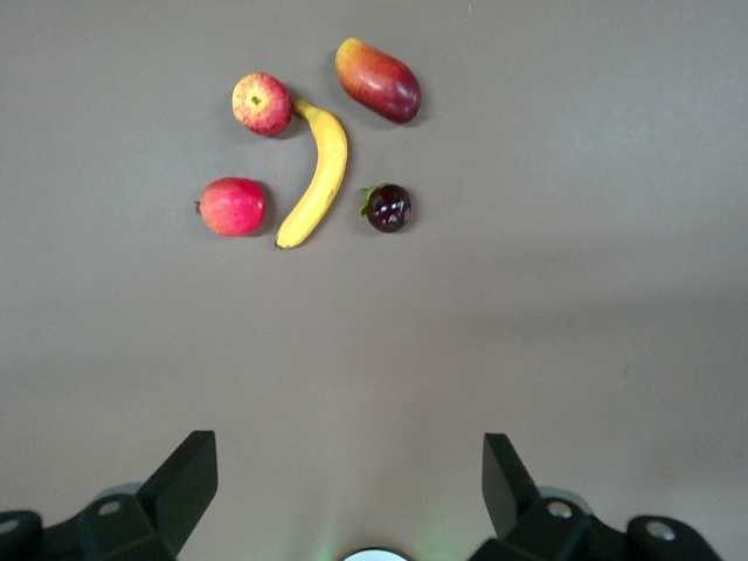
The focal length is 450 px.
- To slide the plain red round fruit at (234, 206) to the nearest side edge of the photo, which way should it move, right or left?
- left
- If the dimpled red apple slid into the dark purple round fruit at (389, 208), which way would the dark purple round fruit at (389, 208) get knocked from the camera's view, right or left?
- right
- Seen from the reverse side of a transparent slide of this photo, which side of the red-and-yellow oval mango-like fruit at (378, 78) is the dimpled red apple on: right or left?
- right
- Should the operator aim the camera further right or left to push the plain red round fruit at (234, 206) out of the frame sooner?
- right
